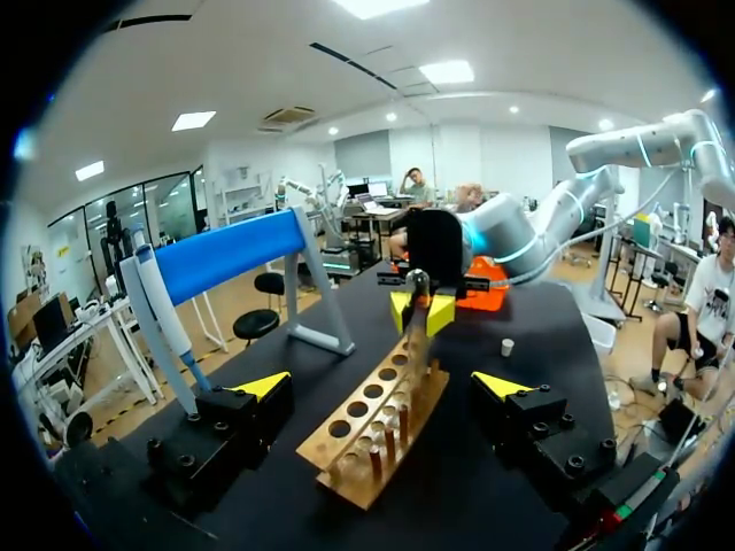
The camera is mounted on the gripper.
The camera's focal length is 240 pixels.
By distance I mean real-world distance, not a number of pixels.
The distance from point [380, 80] to point [292, 102] is 137 centimetres.
The distance from the camera to point [292, 102] comes out to 272 centimetres.
Looking through the camera, point [318, 204] is about 275 centimetres away.
Point [402, 436] has a depth from the camera of 25 centimetres.
